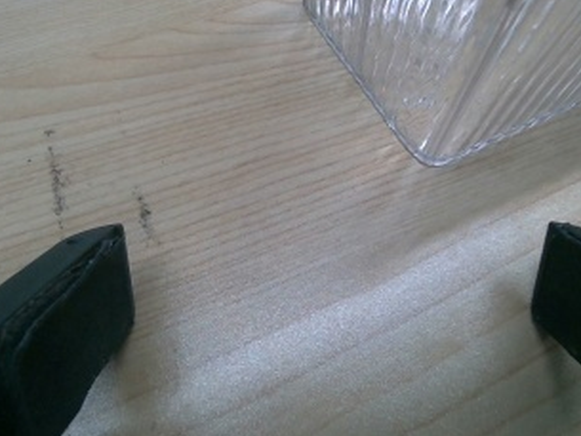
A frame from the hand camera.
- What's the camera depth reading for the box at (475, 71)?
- 0.092 m
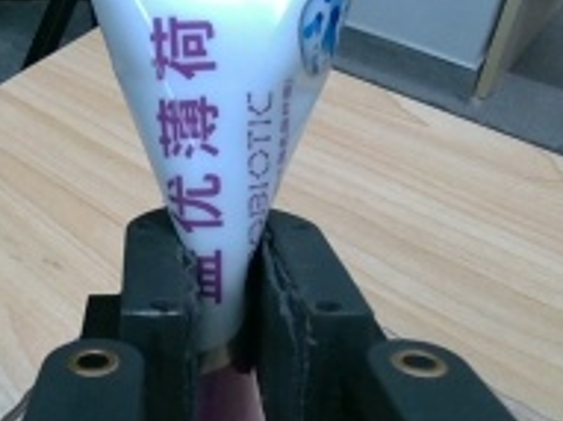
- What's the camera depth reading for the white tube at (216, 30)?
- 0.078 m
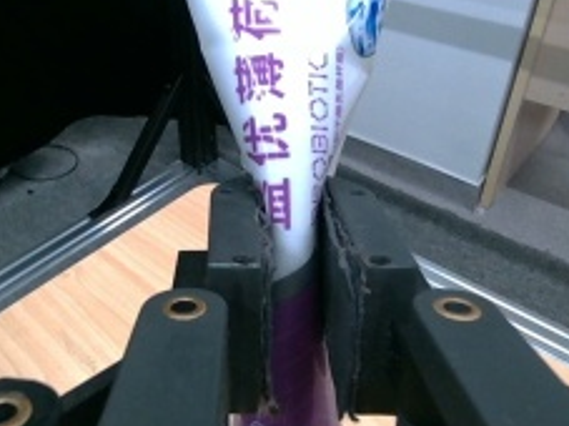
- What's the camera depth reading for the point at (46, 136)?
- 1.591 m
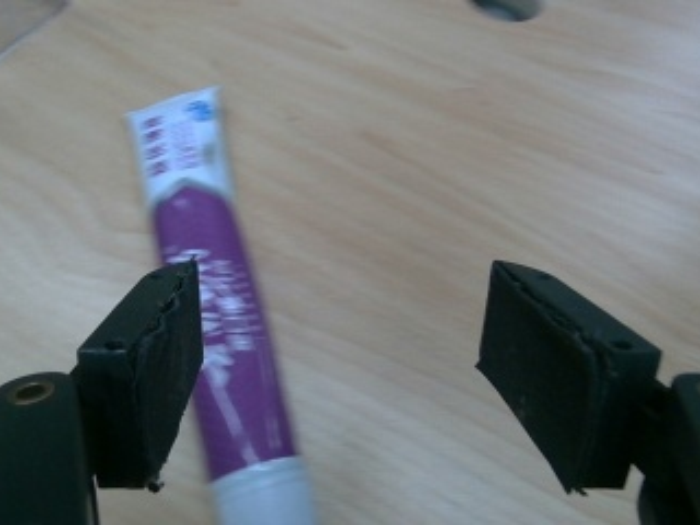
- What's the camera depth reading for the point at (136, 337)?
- 0.066 m
